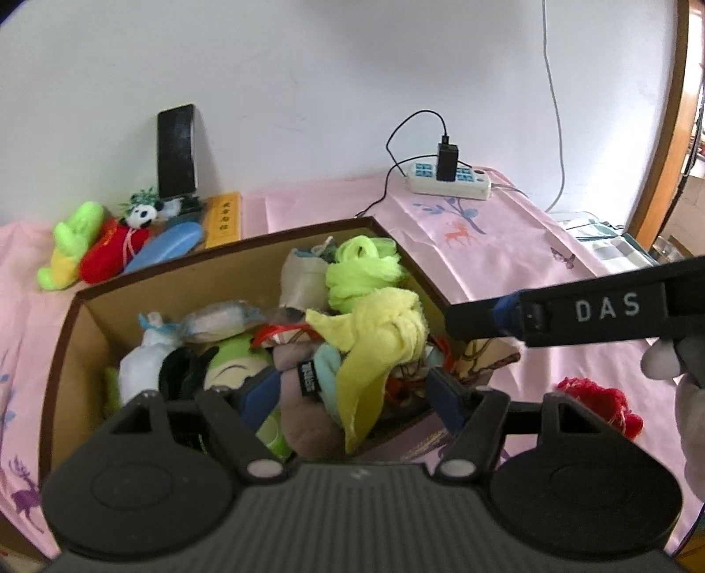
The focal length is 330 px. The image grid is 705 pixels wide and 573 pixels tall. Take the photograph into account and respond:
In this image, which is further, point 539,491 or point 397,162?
point 397,162

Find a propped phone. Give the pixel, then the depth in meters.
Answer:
(176, 154), 0.442 meters

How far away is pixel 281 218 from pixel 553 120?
725mm

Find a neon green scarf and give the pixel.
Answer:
[361, 269]

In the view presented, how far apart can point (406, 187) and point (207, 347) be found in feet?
1.601

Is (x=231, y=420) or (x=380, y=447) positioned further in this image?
(x=380, y=447)

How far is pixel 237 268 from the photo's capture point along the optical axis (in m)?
0.293

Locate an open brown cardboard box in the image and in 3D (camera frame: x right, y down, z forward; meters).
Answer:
(220,259), at (-0.131, -0.030, 0.281)

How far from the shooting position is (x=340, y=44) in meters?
0.451

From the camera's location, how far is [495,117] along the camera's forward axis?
62.7 cm

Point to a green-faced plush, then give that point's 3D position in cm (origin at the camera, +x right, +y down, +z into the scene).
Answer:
[233, 362], at (-10.0, 5.4, 23.5)

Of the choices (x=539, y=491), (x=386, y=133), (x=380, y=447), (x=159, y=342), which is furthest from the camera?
(x=386, y=133)

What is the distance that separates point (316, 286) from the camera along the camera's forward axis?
265 mm

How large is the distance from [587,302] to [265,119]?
580mm

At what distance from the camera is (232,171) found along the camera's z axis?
0.549m

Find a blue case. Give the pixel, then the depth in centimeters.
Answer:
(167, 242), 40.9 centimeters

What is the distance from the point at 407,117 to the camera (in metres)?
0.582

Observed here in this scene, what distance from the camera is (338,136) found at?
1.872ft

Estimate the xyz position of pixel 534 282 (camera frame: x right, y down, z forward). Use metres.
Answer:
(0.236, -0.013, 0.408)

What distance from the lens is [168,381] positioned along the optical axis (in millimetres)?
201

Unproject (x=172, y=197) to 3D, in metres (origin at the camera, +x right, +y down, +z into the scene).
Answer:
(-0.314, -0.157, 0.460)

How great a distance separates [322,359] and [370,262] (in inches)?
3.32

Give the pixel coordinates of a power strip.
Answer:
(449, 180)
